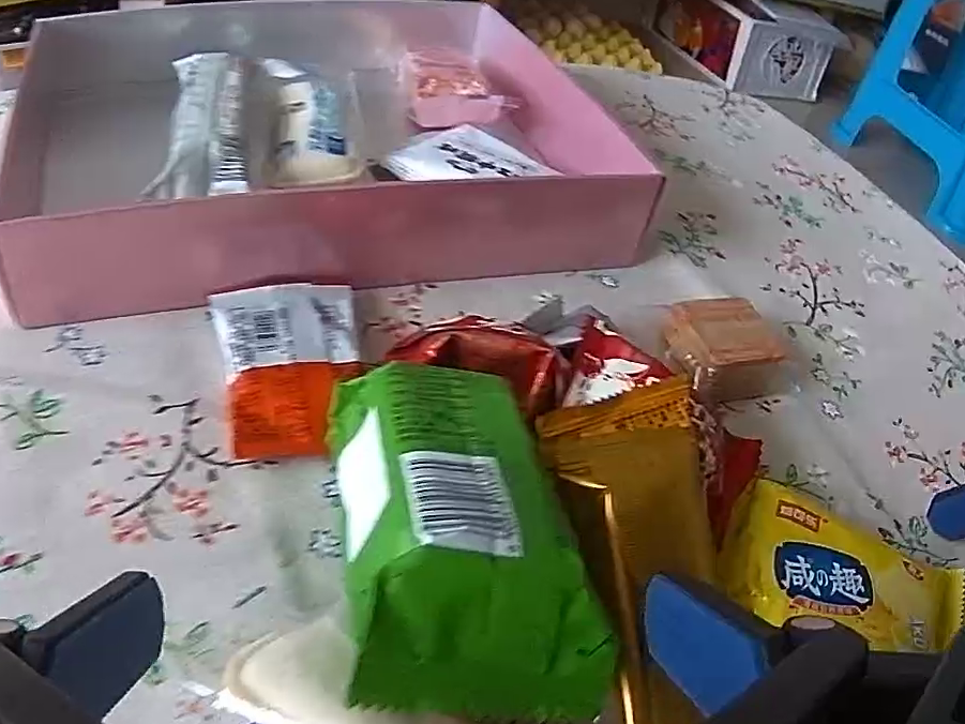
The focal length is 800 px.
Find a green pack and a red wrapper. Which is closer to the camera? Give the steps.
Green pack: pixel (478, 615), depth ~ 15.2 cm
Red wrapper: pixel (472, 345), depth ~ 23.3 cm
Compare the depths: 15.2 < 23.3
Answer: green pack
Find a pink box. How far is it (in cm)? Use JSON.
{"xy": [79, 247], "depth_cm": 24.2}
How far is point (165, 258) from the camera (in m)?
0.257
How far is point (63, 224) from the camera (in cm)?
23.4
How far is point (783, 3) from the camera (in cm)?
124.1
